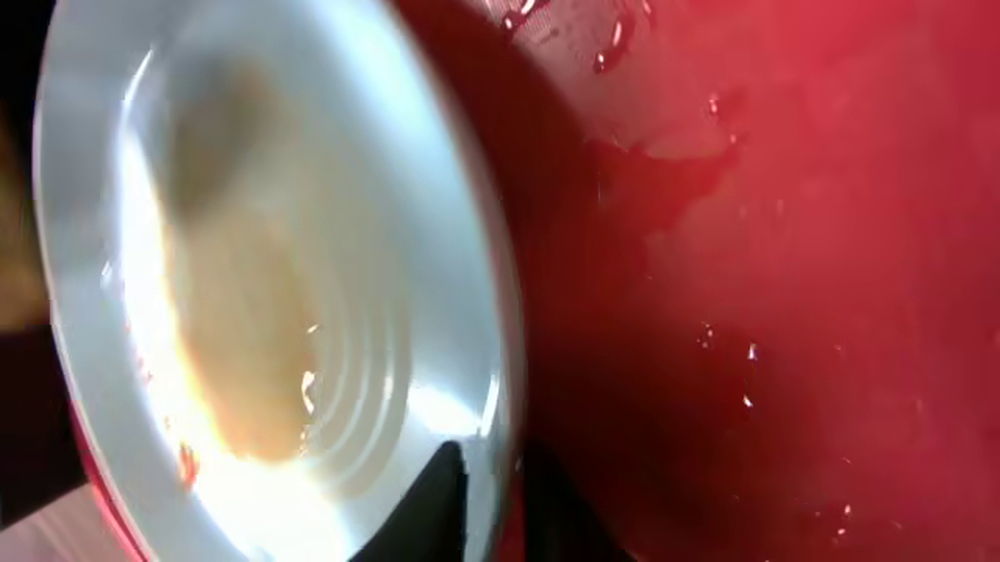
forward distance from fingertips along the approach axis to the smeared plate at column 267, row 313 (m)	0.05
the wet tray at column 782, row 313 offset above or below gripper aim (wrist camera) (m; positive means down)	-0.04
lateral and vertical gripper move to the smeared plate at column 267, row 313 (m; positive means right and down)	(-0.06, +0.00)
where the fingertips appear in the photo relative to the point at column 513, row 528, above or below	above
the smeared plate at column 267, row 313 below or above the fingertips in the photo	above
